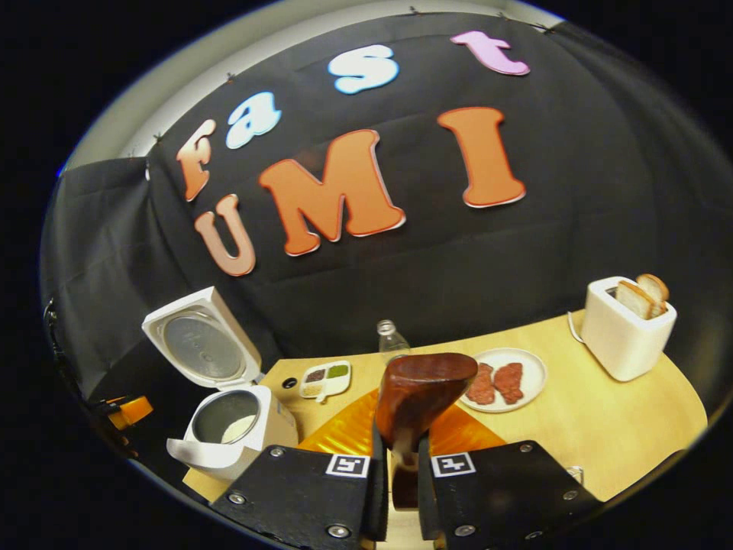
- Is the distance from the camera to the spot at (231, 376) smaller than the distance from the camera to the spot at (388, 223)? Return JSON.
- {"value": true}
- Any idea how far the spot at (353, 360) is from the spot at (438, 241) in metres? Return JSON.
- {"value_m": 0.466}
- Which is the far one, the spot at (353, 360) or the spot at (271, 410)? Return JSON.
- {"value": "spot at (353, 360)"}
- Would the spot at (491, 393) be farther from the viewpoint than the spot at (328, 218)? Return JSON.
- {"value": false}
